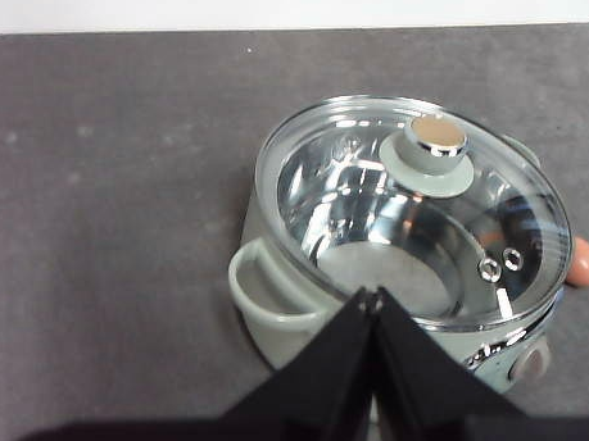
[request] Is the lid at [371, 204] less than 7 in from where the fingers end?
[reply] nope
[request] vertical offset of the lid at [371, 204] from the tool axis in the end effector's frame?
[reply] down 5.0 in
